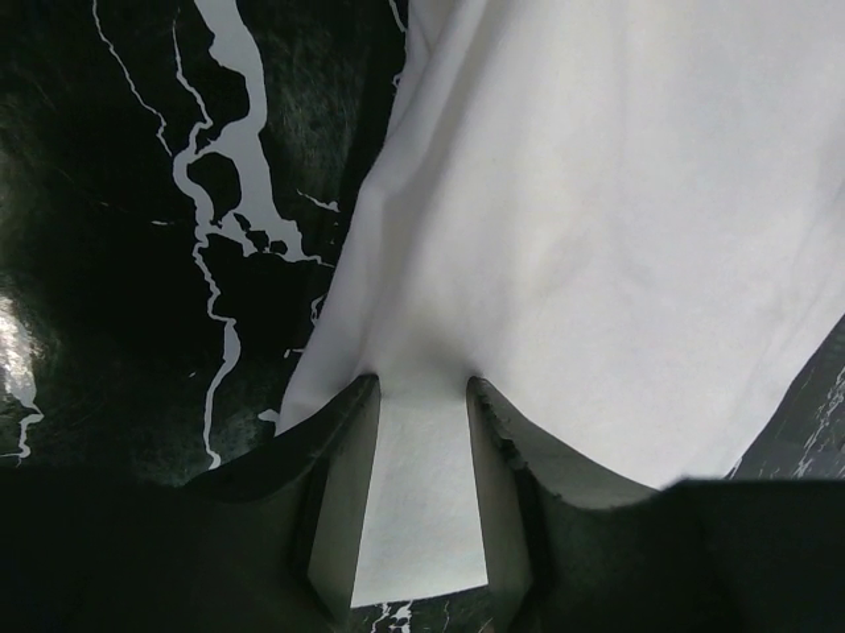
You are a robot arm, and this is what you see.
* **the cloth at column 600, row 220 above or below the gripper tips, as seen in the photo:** Above.
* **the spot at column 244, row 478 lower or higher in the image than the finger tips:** Lower.
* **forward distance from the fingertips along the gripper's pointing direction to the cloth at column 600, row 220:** 3.5 cm.
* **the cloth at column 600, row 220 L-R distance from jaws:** Right: 5.2 cm.
